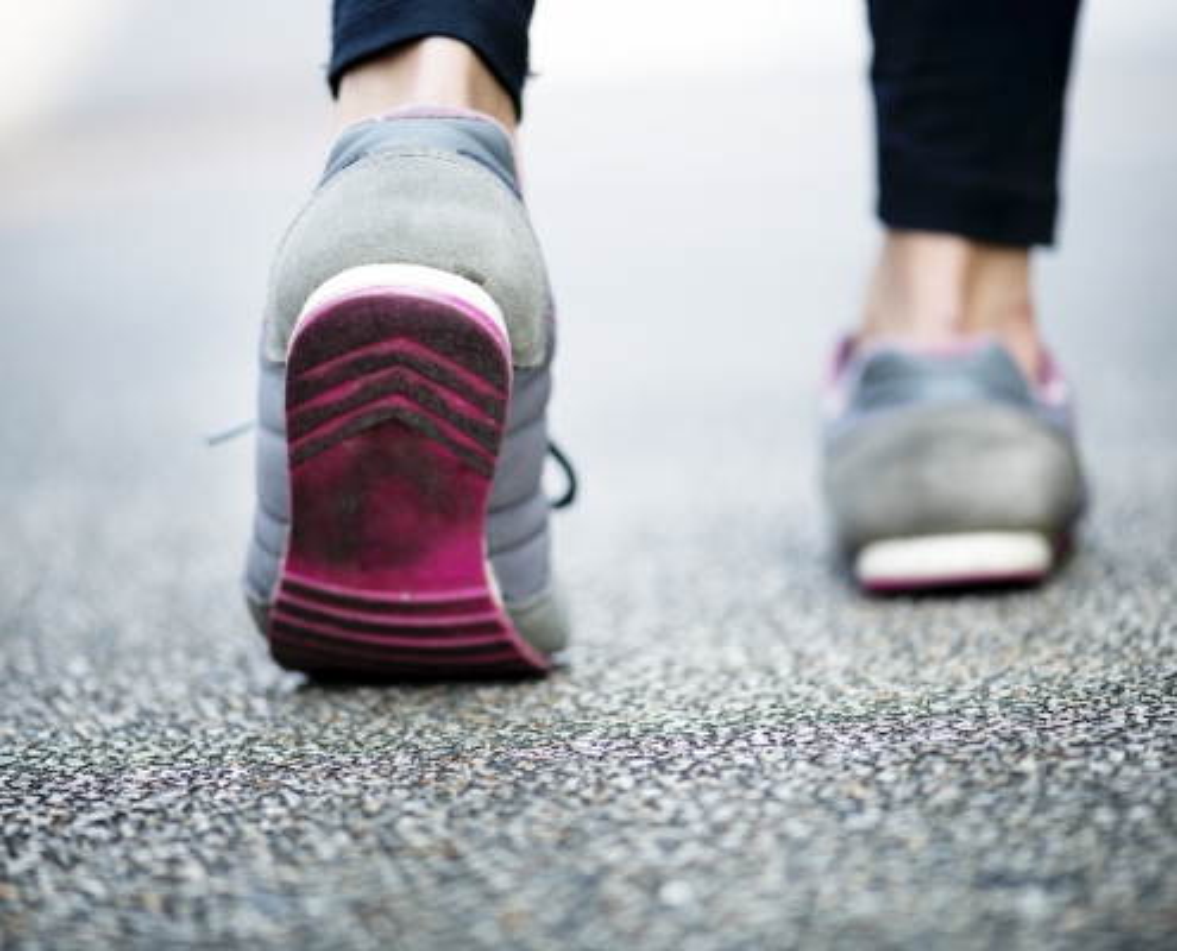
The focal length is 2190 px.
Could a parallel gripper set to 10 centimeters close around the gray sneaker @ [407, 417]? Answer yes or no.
yes

